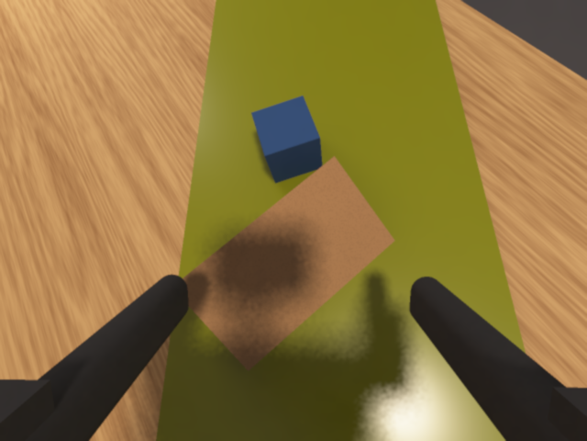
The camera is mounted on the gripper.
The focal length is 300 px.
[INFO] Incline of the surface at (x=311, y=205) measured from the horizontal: 31°
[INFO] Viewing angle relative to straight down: 23°
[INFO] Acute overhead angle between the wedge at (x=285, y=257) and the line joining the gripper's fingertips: 40°
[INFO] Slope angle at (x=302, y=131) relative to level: 0°
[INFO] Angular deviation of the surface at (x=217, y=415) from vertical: 90°
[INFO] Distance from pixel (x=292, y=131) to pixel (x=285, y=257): 0.078 m
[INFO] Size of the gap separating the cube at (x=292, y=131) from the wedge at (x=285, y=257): 0.015 m
